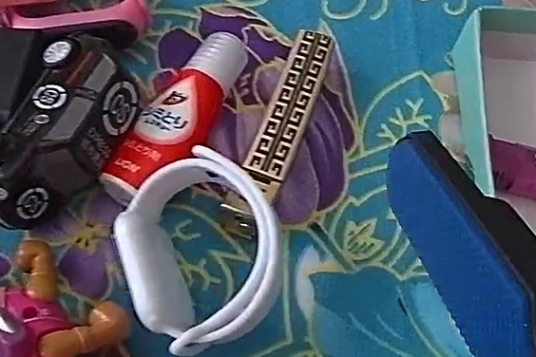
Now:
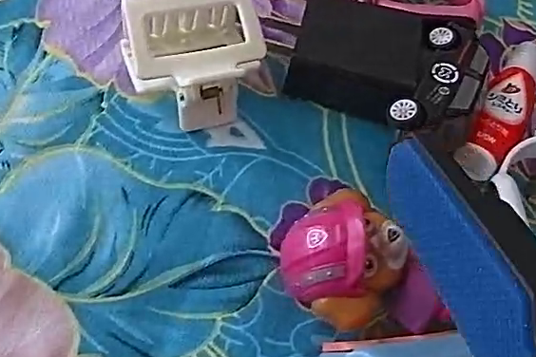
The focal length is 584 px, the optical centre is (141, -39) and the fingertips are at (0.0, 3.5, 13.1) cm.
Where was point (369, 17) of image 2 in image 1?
out of view
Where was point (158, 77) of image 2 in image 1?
out of view
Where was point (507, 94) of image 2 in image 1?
[167, 106]
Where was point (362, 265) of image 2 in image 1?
out of view
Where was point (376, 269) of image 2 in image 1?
out of view
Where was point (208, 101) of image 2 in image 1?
out of view
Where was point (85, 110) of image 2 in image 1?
out of view
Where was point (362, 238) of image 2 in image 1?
out of view
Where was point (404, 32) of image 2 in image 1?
[8, 55]
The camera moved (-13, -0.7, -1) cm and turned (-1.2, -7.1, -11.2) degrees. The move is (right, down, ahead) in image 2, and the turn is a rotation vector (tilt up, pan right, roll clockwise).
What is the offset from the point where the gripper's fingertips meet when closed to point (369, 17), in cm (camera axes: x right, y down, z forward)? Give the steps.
In image 1: out of view, so can't triangulate
Depth ≈ 22.1 cm
Right of the camera ≈ 9.1 cm
Down from the camera ≈ 2.3 cm
From the fingertips = (right, down, depth) - fingertips = (9.1, 2.3, 22.1) - (0.0, 3.5, 13.1) = (9.1, -1.2, 9.0) cm
Between the fingers? no
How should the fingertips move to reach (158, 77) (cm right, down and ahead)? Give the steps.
In image 1: out of view, so can't triangulate
Depth ≈ 21.1 cm
Right of the camera = (x - centre x) * depth / focal length = (158 - 141) * 21.1 / 584 = 0.6 cm
Down from the camera = (y - centre y) * depth / focal length = (77 - (-39)) * 21.1 / 584 = 4.2 cm
From the fingertips = (right, down, depth) - fingertips = (0.6, 4.2, 21.1) - (0.0, 3.5, 13.1) = (0.6, 0.7, 8.0) cm
Between the fingers? no
